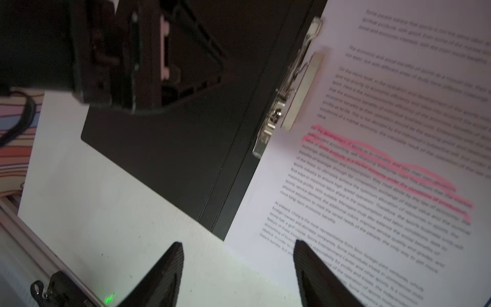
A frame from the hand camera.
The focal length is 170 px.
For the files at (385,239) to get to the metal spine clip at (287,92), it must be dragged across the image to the left.
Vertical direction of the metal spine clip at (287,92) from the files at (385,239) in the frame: up
